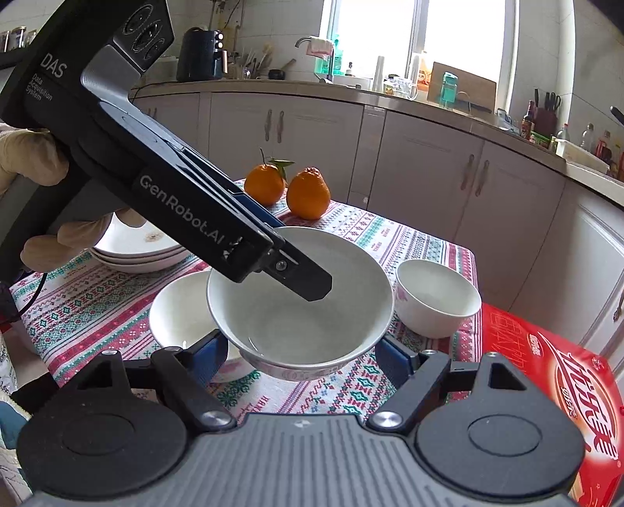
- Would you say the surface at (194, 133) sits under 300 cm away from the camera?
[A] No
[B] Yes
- B
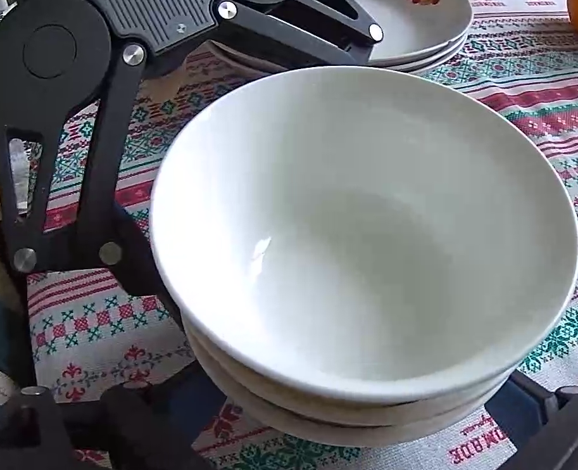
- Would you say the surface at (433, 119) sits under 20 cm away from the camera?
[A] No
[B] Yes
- B
